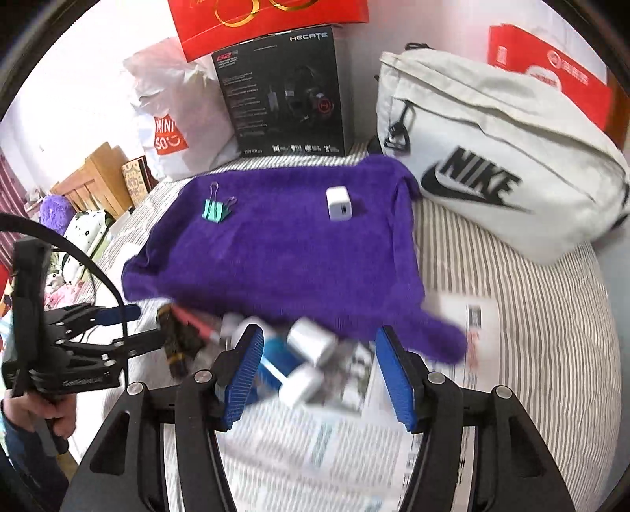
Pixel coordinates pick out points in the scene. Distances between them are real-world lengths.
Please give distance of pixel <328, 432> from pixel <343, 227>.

Pixel <343, 227> lies at a distance from pixel <328, 432> of about 0.212 metres.

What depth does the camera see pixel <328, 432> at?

Seen from the camera, pixel <328, 432> lies at a depth of 0.156 metres.

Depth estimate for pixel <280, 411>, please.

Along the camera's viewing axis, pixel <280, 411> is 0.170 metres out.

